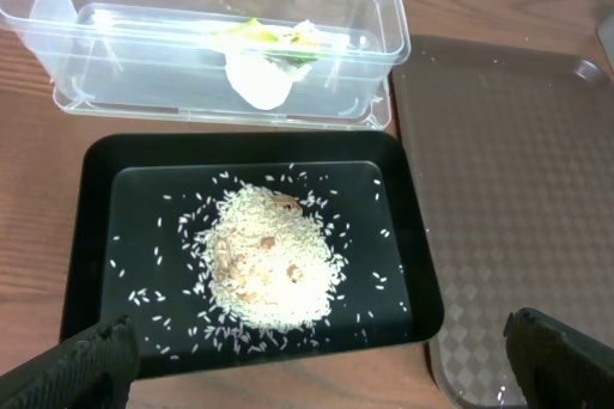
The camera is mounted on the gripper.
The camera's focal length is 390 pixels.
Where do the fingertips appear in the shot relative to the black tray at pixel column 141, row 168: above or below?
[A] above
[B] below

B

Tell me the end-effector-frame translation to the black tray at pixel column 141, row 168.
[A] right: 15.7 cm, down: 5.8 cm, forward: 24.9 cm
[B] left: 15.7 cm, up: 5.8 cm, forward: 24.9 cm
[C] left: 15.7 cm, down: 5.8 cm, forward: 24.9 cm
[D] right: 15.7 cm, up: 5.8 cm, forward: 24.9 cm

C

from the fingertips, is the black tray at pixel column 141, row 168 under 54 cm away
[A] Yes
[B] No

A

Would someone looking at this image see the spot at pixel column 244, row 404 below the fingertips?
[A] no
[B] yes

B

